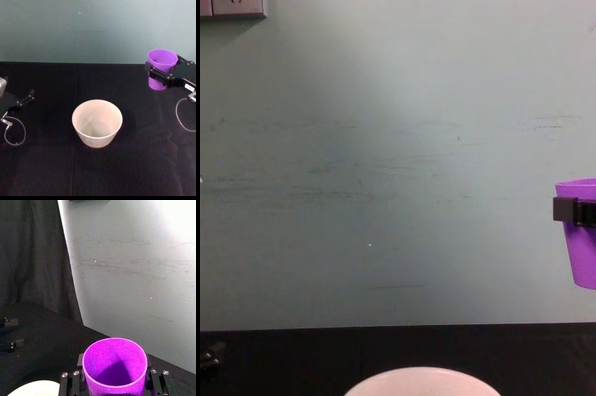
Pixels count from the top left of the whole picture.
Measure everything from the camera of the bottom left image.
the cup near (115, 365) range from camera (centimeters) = 16.3
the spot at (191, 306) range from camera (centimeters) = 64.6
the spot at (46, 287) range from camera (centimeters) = 99.4
